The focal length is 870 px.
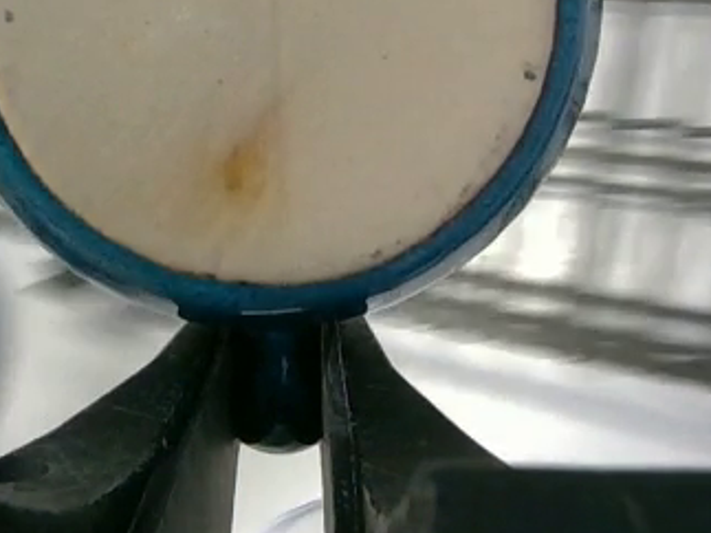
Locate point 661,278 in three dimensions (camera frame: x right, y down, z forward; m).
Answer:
(0.115, 0.004, 0.333)

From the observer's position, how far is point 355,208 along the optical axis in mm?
98

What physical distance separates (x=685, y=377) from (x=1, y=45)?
0.291 metres

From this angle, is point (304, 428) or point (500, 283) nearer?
point (304, 428)

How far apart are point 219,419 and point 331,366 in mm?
15

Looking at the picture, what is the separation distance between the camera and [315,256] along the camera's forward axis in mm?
99

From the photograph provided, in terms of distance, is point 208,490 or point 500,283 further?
point 500,283

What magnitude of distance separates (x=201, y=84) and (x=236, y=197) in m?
0.013

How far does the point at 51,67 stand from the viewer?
91 millimetres

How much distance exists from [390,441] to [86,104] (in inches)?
1.89

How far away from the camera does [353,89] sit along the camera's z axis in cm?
9.5

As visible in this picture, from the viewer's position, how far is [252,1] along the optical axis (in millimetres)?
92

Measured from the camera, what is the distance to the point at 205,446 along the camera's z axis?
0.317 feet

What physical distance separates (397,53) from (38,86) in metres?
0.039

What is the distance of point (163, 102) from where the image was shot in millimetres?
93

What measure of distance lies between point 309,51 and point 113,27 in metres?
0.021

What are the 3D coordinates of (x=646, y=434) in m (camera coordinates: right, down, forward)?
(0.107, 0.062, 0.328)

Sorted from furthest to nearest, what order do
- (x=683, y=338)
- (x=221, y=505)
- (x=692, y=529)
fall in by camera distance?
1. (x=683, y=338)
2. (x=221, y=505)
3. (x=692, y=529)

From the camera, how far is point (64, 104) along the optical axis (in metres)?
0.092

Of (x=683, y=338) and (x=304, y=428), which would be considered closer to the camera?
(x=304, y=428)

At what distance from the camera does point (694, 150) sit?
1.103ft

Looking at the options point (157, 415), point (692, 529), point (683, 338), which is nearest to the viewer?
point (692, 529)

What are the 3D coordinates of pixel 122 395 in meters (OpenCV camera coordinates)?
(-0.026, 0.014, 0.097)
